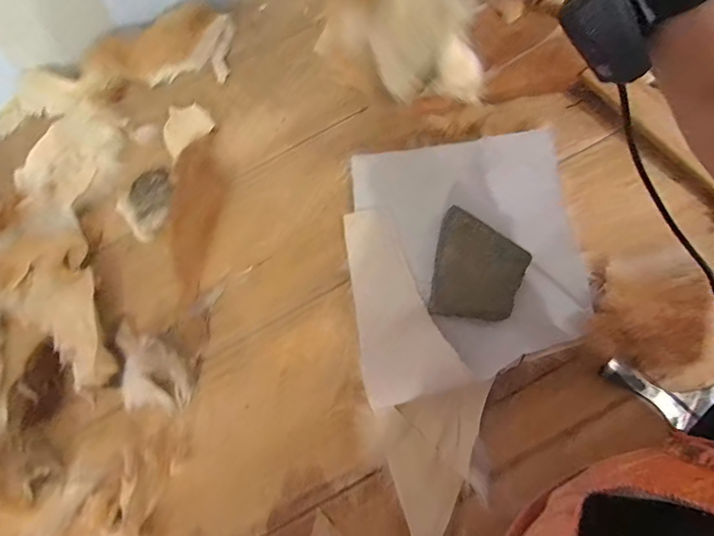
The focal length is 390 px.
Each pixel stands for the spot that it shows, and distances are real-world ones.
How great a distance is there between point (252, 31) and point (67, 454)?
2.193 ft

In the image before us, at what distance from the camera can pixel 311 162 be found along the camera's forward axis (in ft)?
1.86

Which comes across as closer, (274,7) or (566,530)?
(566,530)

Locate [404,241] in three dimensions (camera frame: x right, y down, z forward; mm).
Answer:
(62, -34, 504)

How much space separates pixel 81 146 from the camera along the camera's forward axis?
58.4 centimetres

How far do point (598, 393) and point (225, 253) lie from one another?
0.48 meters

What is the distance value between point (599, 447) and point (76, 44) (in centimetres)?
91.0

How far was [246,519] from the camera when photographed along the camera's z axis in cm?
44.4

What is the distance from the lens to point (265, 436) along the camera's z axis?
464 millimetres

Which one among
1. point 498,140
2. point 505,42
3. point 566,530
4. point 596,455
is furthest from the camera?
point 505,42

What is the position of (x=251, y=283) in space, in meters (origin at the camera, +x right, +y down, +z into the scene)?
(-0.140, 0.020, 0.517)

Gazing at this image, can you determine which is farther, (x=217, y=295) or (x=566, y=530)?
(x=217, y=295)

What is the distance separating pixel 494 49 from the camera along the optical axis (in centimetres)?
59.7

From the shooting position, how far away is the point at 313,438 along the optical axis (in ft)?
1.50

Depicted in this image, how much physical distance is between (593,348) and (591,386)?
43 millimetres

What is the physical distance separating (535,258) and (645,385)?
180 millimetres

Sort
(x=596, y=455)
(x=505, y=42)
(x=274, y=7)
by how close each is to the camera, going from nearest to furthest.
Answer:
(x=596, y=455), (x=505, y=42), (x=274, y=7)

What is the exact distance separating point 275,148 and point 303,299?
0.761 feet

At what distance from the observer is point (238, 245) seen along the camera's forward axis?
0.53 m

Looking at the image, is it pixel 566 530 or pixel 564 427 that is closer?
pixel 566 530

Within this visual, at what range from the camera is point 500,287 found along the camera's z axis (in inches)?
17.54

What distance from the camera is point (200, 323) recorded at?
1.668 ft

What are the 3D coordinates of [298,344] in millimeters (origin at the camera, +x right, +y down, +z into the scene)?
(-74, 97, 497)
